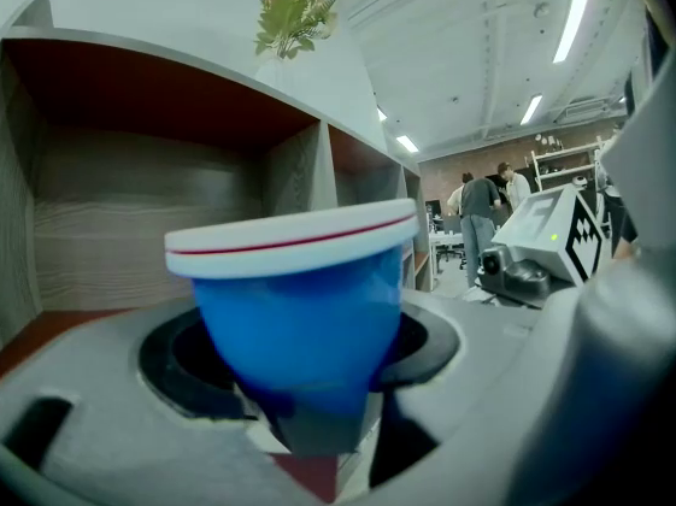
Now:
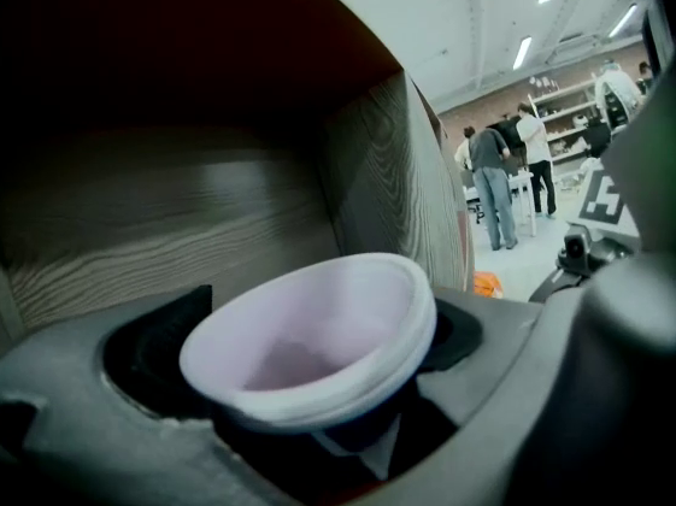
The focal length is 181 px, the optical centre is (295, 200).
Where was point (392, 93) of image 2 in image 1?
[310, 137]
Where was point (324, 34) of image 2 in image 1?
[243, 100]
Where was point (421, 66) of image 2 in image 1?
[428, 111]
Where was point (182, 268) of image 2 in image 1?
[143, 224]
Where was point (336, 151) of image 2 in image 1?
[274, 173]
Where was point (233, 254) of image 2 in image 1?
[176, 226]
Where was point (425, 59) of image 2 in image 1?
[436, 103]
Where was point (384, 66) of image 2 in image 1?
[302, 118]
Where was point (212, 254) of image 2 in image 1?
[163, 222]
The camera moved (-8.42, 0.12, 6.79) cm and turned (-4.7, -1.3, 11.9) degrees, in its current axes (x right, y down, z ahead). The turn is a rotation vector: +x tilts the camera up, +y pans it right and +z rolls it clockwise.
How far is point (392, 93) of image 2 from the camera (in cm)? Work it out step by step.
Match in image 1: (310, 137)
Lens distortion: too large to triangulate
Depth by eye ≈ 14.3 cm
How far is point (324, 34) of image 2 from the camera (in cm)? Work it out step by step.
Match in image 1: (243, 100)
Lens distortion: too large to triangulate
Depth by eye ≈ 8.5 cm
